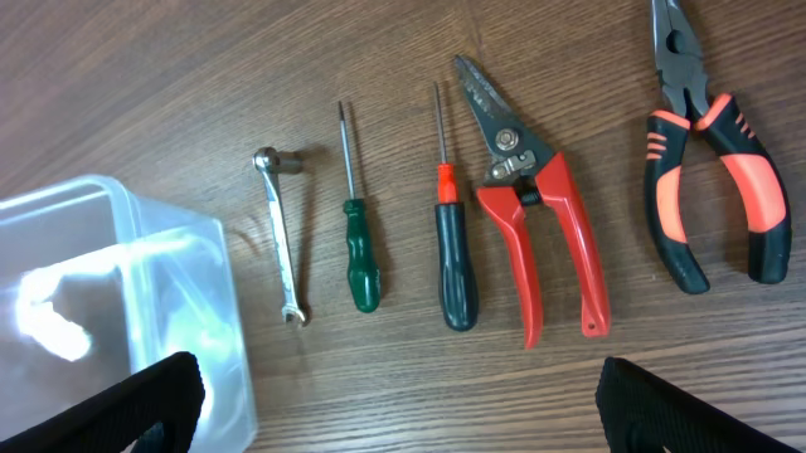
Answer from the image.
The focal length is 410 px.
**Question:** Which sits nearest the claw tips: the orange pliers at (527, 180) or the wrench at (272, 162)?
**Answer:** The orange pliers.

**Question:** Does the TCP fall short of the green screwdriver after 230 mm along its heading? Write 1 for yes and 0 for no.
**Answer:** 0

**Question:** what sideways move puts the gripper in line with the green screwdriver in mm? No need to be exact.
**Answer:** 24 mm to the left.

